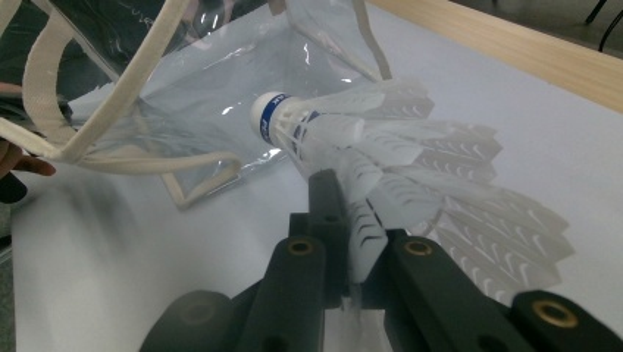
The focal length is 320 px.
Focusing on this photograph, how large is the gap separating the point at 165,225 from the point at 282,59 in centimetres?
24.6

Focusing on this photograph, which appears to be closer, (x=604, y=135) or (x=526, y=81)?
(x=604, y=135)

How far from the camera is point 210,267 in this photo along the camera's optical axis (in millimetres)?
253

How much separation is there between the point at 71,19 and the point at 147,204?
168 millimetres

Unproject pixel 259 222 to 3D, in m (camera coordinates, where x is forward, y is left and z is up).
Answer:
(0.270, 0.044, -0.039)

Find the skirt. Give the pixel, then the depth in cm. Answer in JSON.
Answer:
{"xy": [368, 235], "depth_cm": 7.6}

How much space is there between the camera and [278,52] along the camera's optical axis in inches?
16.36

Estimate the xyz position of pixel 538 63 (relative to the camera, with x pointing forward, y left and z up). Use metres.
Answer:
(0.350, -0.251, 0.124)

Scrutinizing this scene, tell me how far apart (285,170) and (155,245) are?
131 millimetres

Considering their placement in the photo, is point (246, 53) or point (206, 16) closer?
point (246, 53)

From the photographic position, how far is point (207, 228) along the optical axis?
0.275m

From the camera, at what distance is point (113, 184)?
326 mm

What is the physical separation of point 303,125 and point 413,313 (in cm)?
11.1

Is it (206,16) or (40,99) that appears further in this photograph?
(206,16)

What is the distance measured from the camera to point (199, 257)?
10.23 inches

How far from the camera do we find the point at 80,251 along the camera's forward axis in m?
0.285

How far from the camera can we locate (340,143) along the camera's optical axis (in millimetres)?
124

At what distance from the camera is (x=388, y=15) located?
0.423 m
